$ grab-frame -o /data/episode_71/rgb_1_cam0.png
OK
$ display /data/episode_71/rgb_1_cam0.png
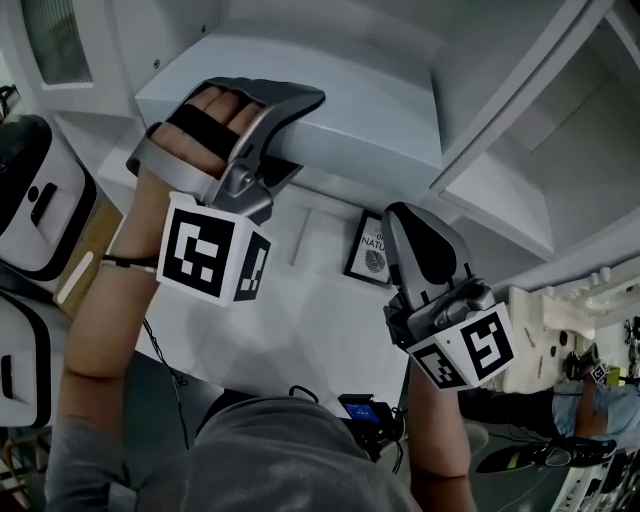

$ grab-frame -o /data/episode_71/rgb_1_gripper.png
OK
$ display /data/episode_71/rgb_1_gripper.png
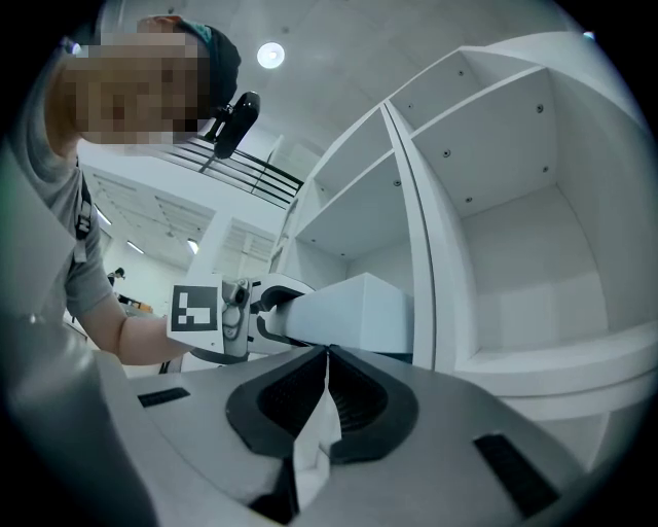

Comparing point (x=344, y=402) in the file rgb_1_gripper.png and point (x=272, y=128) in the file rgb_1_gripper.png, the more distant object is point (x=272, y=128) in the file rgb_1_gripper.png.
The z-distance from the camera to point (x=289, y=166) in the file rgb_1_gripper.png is 2.92 metres.
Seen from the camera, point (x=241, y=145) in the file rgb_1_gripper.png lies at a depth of 2.31 metres.
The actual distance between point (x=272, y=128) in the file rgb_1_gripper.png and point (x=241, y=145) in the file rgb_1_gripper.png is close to 0.92 metres.
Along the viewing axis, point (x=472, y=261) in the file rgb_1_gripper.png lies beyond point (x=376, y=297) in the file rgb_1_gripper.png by 0.13 metres.
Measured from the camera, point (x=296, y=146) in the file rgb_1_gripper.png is 2.94 metres away.
